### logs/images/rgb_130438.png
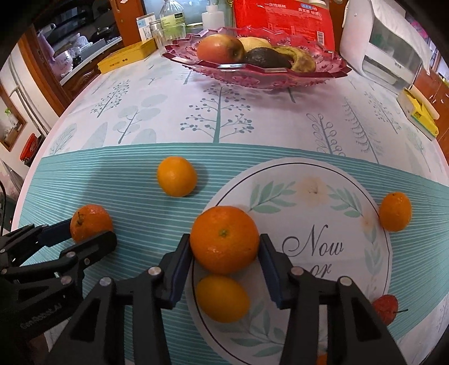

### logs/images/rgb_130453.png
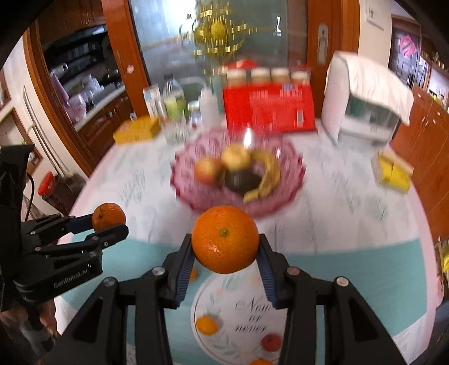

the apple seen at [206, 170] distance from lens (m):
0.33
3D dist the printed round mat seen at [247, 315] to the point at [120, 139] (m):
0.68
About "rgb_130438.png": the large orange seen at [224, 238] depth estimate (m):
0.10
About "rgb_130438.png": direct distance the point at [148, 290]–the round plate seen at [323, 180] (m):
0.17
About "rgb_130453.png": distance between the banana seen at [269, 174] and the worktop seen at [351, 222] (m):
0.22
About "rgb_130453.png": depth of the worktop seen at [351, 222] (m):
0.30
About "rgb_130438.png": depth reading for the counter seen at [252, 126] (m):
0.18
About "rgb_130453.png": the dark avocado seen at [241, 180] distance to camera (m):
0.34
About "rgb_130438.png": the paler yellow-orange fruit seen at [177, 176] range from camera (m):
0.13
